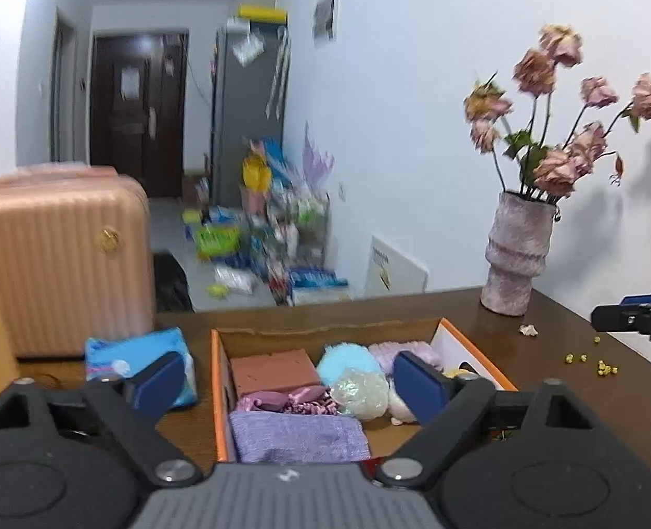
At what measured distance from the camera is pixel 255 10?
8.780 ft

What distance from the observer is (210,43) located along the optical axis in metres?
3.927

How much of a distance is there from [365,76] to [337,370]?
1617 mm

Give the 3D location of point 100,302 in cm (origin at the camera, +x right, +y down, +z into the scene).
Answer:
(-28.8, 5.0, 44.0)

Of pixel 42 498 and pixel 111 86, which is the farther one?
pixel 111 86

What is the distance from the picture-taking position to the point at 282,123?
296.4cm

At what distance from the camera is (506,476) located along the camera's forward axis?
55 mm

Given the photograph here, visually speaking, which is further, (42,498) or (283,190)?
(283,190)

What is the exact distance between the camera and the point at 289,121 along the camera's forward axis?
9.262ft

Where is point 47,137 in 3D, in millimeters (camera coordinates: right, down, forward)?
(-2301, -1075, 2519)

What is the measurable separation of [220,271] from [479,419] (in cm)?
248.8

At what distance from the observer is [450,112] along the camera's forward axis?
1191mm

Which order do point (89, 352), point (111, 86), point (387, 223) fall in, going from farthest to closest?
point (111, 86), point (387, 223), point (89, 352)

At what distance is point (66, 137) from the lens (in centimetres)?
310.2

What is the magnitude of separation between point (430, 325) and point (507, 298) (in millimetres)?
279

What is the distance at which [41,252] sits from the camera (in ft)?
1.263

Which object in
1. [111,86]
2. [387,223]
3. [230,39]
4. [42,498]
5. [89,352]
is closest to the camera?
[42,498]

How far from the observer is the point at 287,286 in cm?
212.8

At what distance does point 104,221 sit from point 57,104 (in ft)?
11.921

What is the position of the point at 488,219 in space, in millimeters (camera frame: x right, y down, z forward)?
(488, -133, 1086)

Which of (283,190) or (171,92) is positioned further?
(171,92)

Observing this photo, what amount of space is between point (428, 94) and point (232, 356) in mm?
1197

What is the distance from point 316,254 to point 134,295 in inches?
73.16
